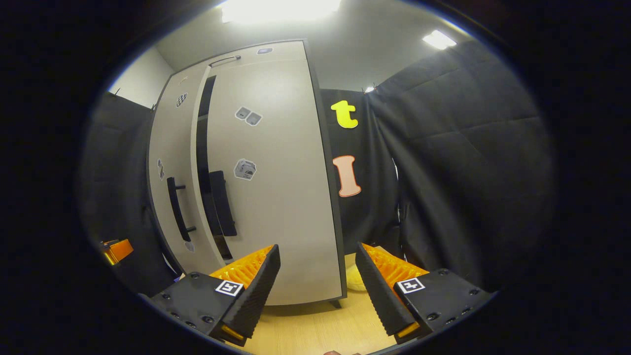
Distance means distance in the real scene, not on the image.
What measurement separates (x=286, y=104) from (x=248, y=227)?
29.0 centimetres

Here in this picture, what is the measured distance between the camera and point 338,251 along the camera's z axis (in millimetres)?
353

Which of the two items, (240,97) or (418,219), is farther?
(418,219)

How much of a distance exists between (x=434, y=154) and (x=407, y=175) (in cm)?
26.7

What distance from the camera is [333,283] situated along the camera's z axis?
0.352m

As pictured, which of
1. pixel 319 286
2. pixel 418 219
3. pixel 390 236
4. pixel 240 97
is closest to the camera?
pixel 240 97

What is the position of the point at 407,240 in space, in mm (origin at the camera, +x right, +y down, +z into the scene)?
(624, 463, 872)

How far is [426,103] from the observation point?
2.074 feet

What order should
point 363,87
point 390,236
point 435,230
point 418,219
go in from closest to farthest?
point 435,230 < point 418,219 < point 390,236 < point 363,87

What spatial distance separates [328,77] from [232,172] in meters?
1.407

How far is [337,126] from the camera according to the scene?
3.583 ft

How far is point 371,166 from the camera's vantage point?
44.22 inches

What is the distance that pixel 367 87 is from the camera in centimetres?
117.8

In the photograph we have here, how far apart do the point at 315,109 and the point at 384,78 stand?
44.94 inches

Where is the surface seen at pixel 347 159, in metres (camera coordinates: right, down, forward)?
(0.220, -0.176, 1.093)

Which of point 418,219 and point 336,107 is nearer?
point 418,219

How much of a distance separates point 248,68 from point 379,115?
108.1 centimetres

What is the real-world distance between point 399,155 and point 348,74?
99.6cm

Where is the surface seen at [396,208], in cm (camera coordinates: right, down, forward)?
(57.1, 22.5, 100.4)

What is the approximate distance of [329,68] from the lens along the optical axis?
1139 mm

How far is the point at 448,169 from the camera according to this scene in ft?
1.950

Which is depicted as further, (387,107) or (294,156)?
(387,107)

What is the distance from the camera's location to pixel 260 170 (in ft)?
0.916
